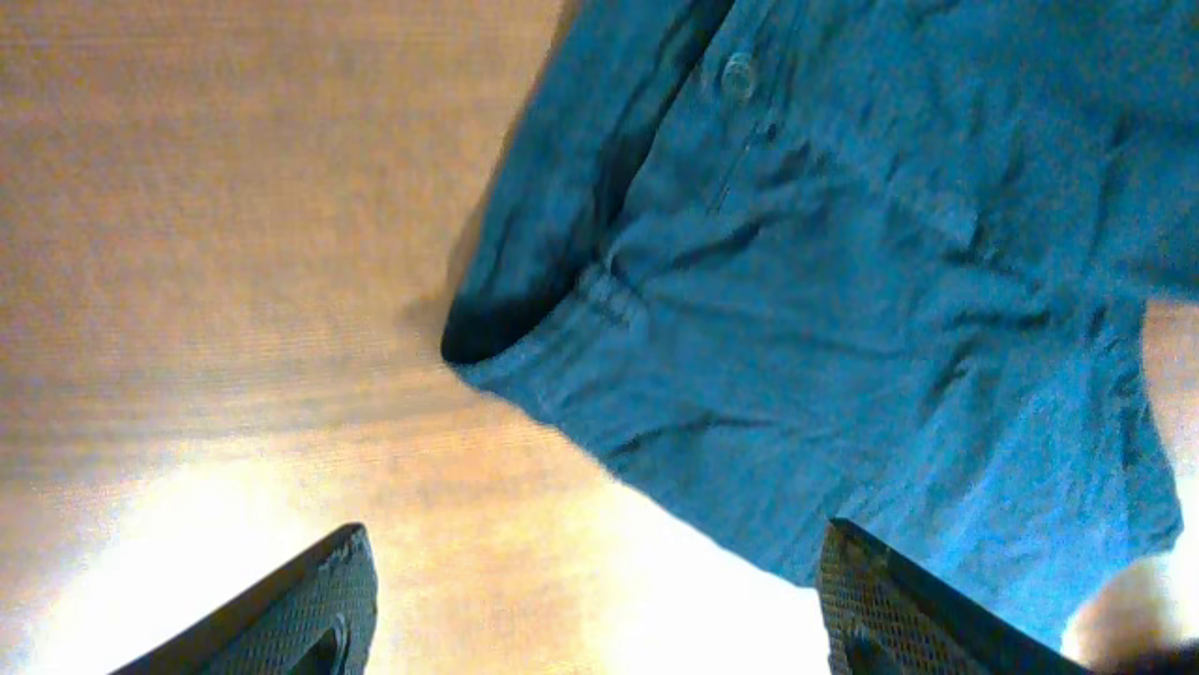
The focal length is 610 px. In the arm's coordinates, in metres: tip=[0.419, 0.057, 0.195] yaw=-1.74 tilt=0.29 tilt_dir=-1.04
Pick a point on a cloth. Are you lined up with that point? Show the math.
Cloth: pixel (843, 214)
Spot straight below the gripper: (503, 297)
Error right in the image: about 0.171 m
Error up in the image: about 0.038 m
Image right, in the arm's axes = (cos(yaw), sin(yaw)) = (cos(-1.74), sin(-1.74)) = (-0.168, -0.986)
Image up, in the arm's axes = (-sin(yaw), cos(yaw)) = (0.986, -0.168)
Move = error right * image right + error up * image up = 0.171 * (-0.168, -0.986) + 0.038 * (0.986, -0.168) = (0.009, -0.175) m
New position = tip + move = (0.419, 0.057) + (0.009, -0.175) = (0.428, -0.118) m
Length of the move = sqrt(0.009^2 + (-0.175)^2) = 0.175 m
Lined up (within 0.02 m)? 0.175 >= 0.02, so no
